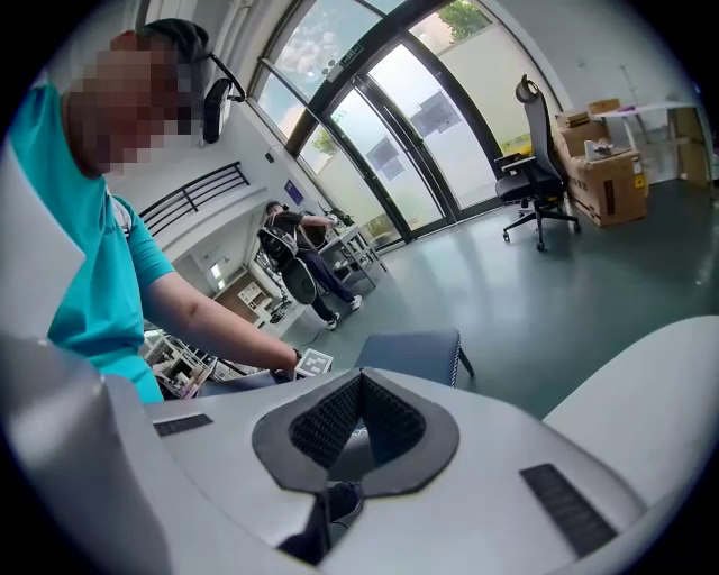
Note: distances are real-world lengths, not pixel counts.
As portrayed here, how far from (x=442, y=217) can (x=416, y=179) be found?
0.62 metres

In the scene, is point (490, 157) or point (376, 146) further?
point (376, 146)

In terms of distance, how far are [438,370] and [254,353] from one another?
1.503 feet

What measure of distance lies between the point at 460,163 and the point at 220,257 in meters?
5.18

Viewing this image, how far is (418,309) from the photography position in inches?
52.45

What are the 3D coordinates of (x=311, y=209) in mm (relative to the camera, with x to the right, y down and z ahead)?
(-861, -1276, 2669)

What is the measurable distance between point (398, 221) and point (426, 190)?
62.0cm

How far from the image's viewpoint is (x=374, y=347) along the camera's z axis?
63.8 centimetres

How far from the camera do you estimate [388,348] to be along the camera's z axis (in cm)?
58.9

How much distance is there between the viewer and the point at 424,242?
2289mm

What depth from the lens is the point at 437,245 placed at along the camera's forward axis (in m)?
1.96

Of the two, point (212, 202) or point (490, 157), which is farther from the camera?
point (212, 202)

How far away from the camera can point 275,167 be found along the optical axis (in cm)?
247.5

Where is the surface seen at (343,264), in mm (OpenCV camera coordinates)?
(-275, -289, 2350)

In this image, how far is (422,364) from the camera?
459 millimetres

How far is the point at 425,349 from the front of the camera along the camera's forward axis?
0.49 meters

